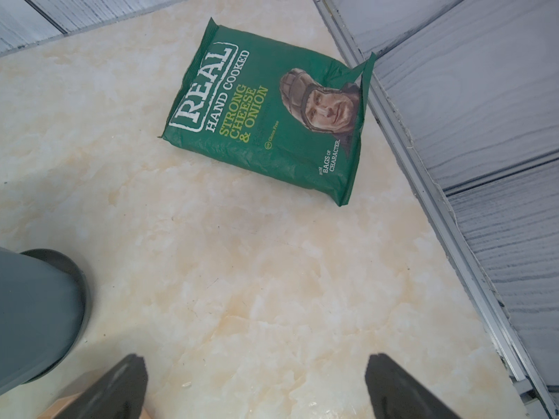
From the lens, the surface at x=445, y=170 is about 0.351 m away.
The distance from the camera to the surface at x=320, y=389 is 0.236 m.
From the viewpoint of this photo, the surface at x=62, y=221 is 0.264 m away.
Between the surface at x=295, y=332 and the surface at x=196, y=57, the nearer to the camera turns out to be the surface at x=295, y=332.
A string stretched from the surface at x=295, y=332 to the surface at x=445, y=170 would measure 0.289 m.
Looking through the camera, the surface at x=507, y=51 is about 0.261 m away.
The photo places the surface at x=249, y=343 at a depth of 0.243 m.
